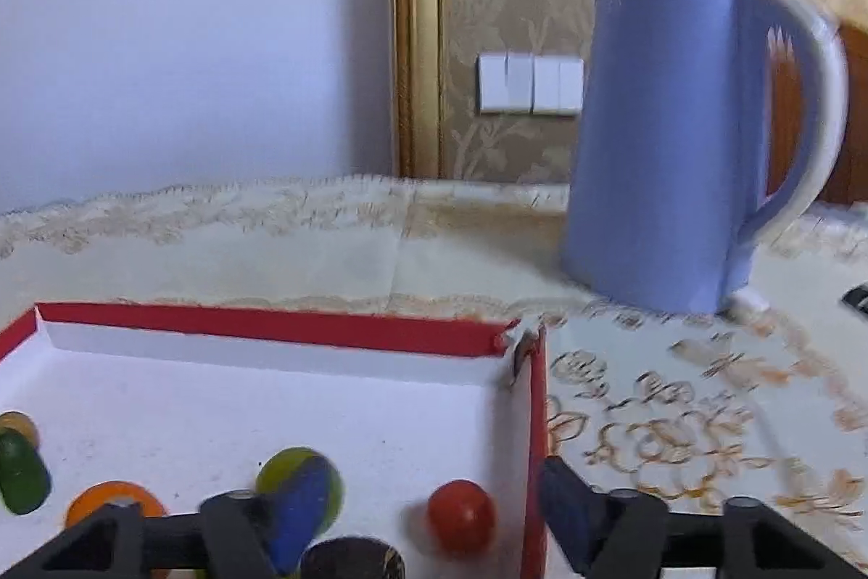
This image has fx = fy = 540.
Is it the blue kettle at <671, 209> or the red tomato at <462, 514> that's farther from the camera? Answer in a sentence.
Of the blue kettle at <671, 209> and the red tomato at <462, 514>, the more remote from the camera is the blue kettle.
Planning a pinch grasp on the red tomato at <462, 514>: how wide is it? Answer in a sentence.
The estimated width of the red tomato at <462, 514> is 2.4 cm.
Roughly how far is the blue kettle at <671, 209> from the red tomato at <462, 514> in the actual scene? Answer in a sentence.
Measured in 3D, the distance from the blue kettle at <671, 209> to the red tomato at <462, 514> is 23.4 cm.
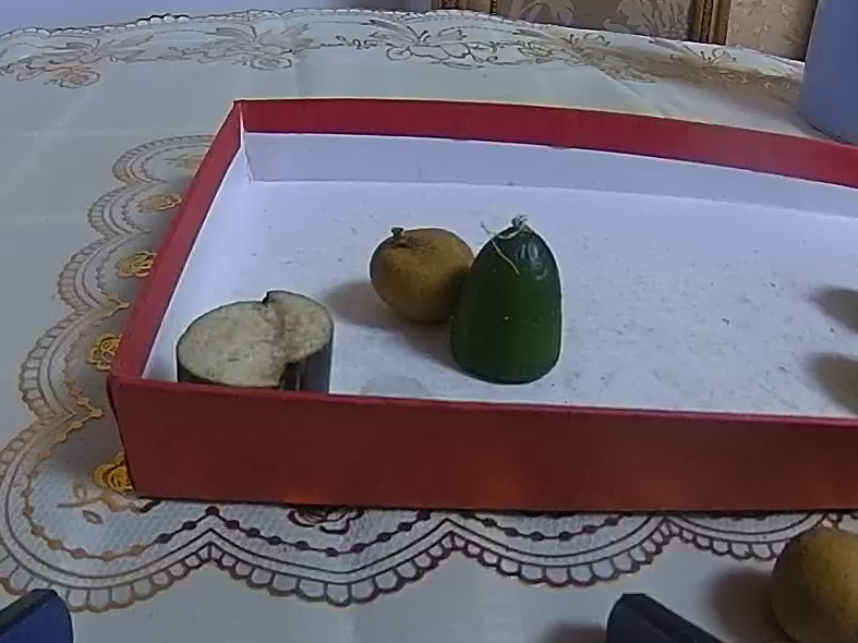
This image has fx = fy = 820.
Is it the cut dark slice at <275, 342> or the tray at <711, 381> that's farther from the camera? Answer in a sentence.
Of the cut dark slice at <275, 342> and the tray at <711, 381>, the more remote from the camera is the tray.
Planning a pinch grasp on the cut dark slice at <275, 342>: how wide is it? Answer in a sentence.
The estimated width of the cut dark slice at <275, 342> is 3.3 cm.
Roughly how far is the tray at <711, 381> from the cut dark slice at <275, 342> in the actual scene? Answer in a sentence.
Measured in 3D, the distance from the tray at <711, 381> to the cut dark slice at <275, 342> is 12.7 cm.
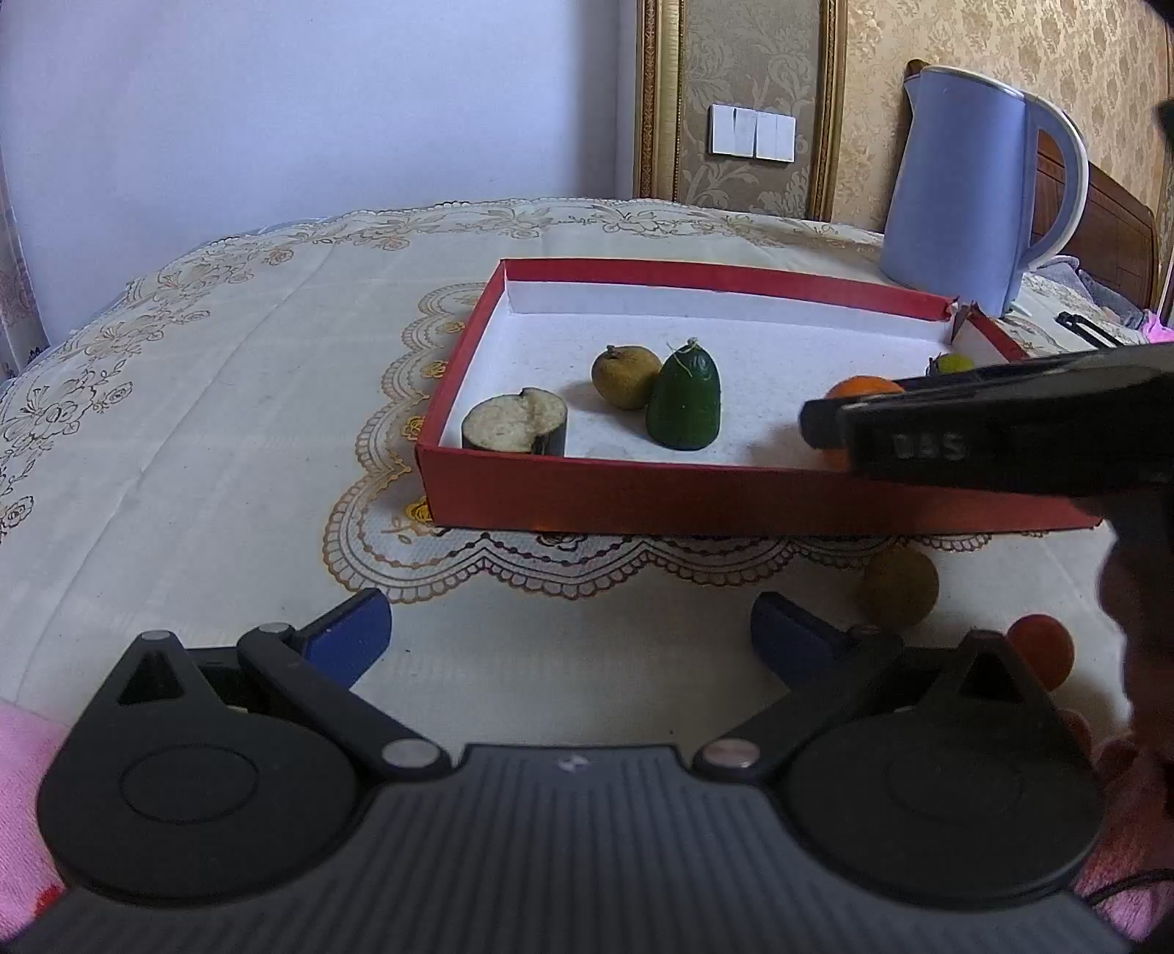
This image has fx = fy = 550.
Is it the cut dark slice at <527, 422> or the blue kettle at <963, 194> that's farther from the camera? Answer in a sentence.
Of the cut dark slice at <527, 422> and the blue kettle at <963, 194>, the more remote from the camera is the blue kettle.
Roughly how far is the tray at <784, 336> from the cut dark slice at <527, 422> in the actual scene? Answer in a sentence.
Measured in 3D, the distance from the tray at <784, 336> to the cut dark slice at <527, 422> is 19.6 cm.
